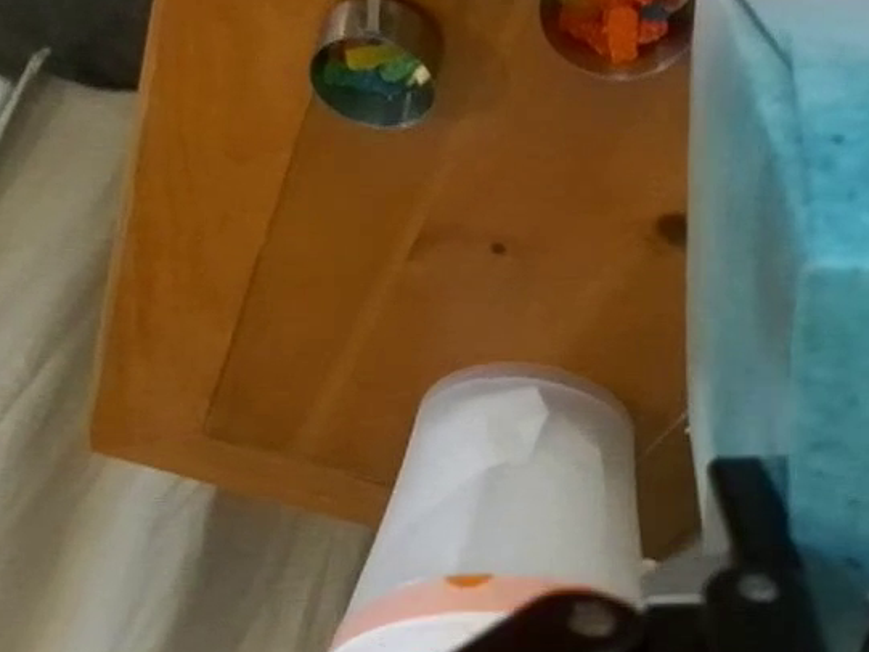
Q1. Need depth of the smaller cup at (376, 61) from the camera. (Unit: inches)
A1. 22.4 in

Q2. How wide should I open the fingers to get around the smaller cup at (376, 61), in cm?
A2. 5.8 cm

